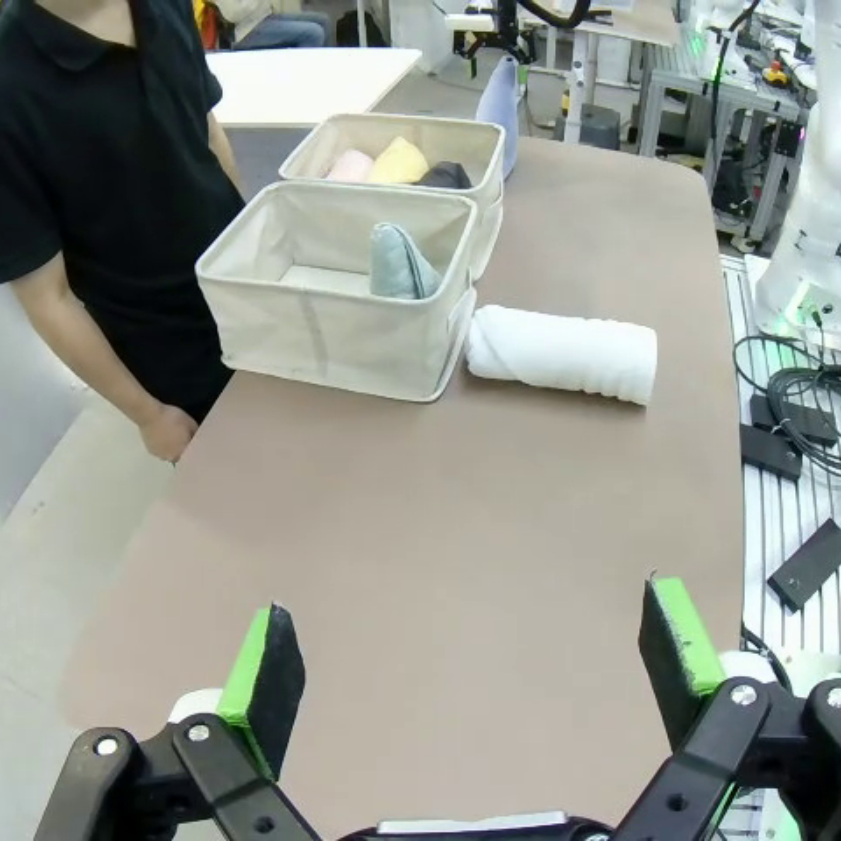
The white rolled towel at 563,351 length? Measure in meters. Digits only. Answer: 0.208
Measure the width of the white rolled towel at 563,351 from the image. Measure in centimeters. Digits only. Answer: 7.9
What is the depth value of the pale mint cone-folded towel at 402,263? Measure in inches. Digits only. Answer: 23.6
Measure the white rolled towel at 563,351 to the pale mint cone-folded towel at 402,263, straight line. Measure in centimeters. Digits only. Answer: 19.7
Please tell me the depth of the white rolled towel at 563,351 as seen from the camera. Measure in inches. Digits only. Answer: 25.9
